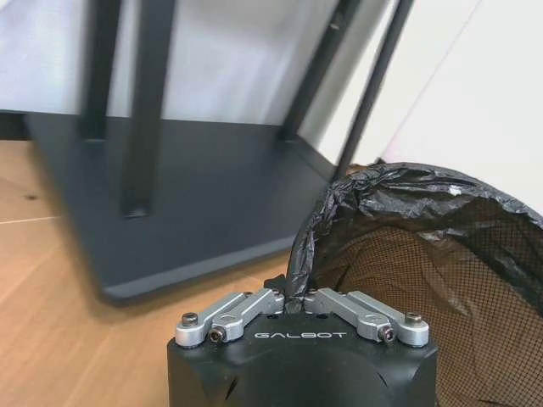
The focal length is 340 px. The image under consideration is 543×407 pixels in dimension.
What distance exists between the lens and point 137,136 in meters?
0.437

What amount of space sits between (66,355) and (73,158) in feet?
1.002

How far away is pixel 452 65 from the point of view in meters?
1.055

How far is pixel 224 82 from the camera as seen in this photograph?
2.775 feet

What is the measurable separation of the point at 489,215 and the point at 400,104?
0.971 metres

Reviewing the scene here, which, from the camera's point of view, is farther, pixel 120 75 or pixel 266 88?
pixel 266 88

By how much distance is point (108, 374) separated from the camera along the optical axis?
40.3 centimetres

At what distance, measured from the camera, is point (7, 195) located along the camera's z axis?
54.2 cm

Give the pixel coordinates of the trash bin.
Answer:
[424, 254]

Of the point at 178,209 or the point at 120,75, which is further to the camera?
the point at 120,75

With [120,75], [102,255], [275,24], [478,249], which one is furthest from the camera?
[275,24]

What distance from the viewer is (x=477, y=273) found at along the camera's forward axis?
10.21 inches

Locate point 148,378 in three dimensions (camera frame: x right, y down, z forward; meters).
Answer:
(-0.156, 0.214, 0.417)

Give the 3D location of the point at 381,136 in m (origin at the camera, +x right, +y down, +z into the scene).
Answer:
(0.381, -0.252, 1.170)

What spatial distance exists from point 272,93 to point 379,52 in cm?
34.1

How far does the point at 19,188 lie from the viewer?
0.561m

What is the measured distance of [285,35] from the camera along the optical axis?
85.3cm

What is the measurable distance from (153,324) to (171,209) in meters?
0.177
